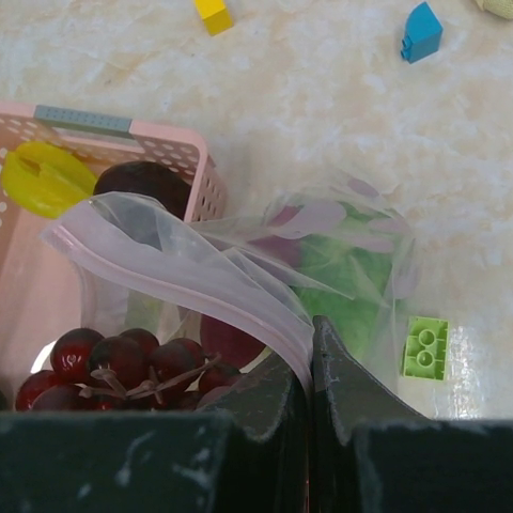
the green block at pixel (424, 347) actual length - 5 cm
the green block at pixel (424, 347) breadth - 3 cm
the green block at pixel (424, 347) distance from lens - 36 cm
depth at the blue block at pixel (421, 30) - 39 cm
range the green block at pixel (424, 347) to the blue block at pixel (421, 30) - 27 cm
